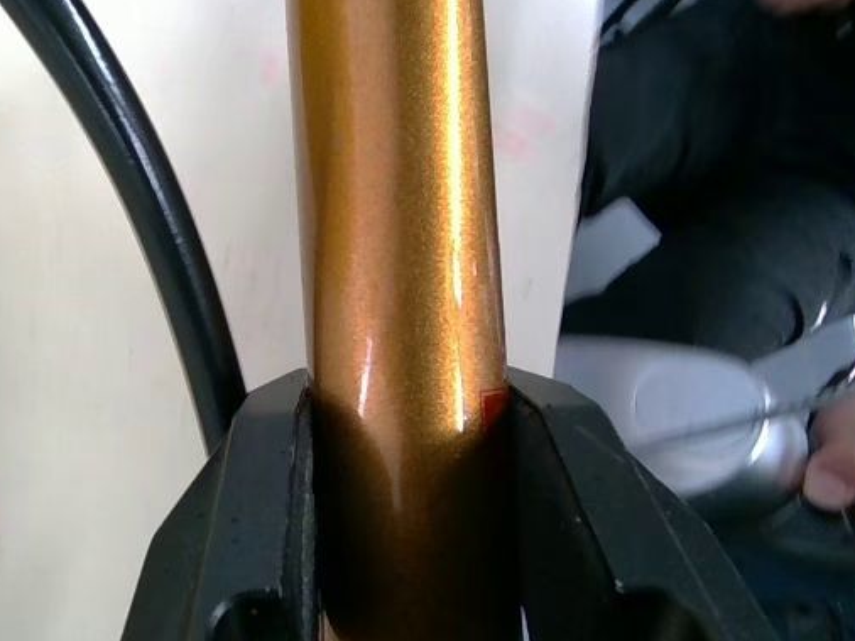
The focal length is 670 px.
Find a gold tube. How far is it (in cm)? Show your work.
Pixel: (401, 266)
Edges: (307, 322), (501, 312)
Span in pixels = sqrt((501 - 307)^2 + (322 - 312)^2) = 194 px
Real span: about 2.6 cm
Distance = focal length * real span / span in pixels = 670 * 2.6 / 194 = 9.0 cm
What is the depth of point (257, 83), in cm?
20.2
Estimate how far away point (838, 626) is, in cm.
24.8
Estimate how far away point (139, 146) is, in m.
0.087
